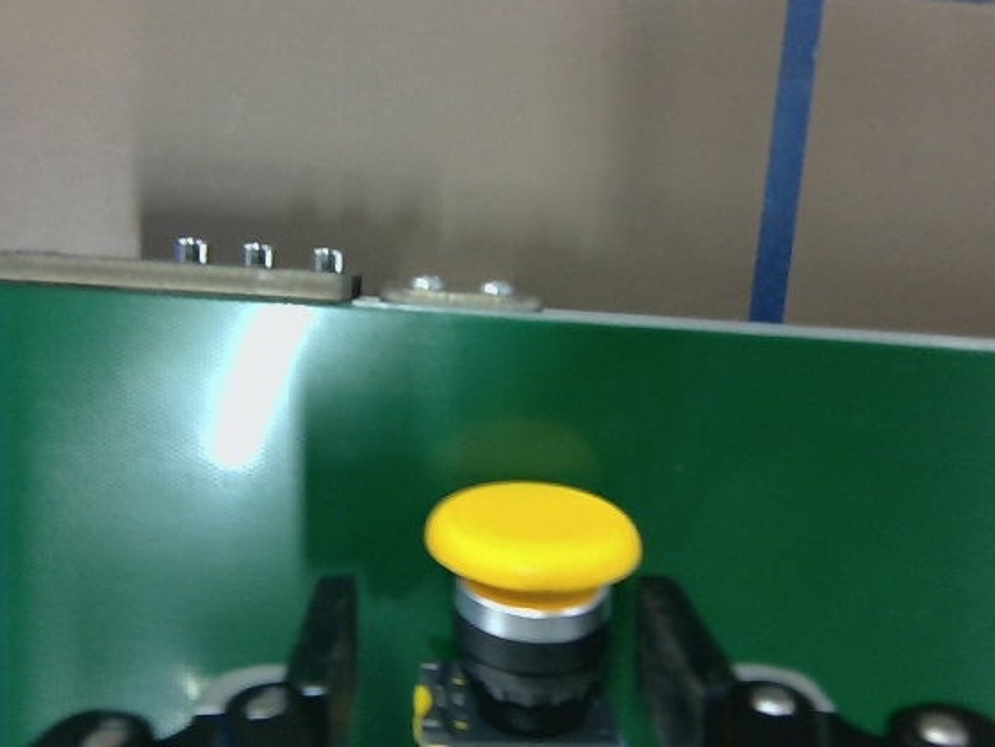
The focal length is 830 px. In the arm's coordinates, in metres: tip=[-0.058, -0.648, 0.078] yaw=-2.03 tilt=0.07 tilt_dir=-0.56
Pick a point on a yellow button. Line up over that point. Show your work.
Yellow button: at (535, 541)
Going straight down, the gripper lands at: (507, 618)
Error right in the picture ≈ 0.005 m
Error up in the picture ≈ 0.017 m
Picture right, in the arm's axes = (cos(yaw), sin(yaw)) = (cos(-2.03), sin(-2.03)) = (-0.443, -0.896)
Picture up, in the arm's axes = (-sin(yaw), cos(yaw)) = (0.896, -0.443)
Move = error right × picture right + error up × picture up = 0.005 × (-0.443, -0.896) + 0.017 × (0.896, -0.443) = (0.013, -0.012) m
New position = tip + move = (-0.058, -0.648) + (0.013, -0.012) = (-0.045, -0.660) m
Distance to move = √(0.013² + (-0.012)²) = 0.018 m
Lined up already (within 0.02 m)? 0.018 < 0.02, so yes
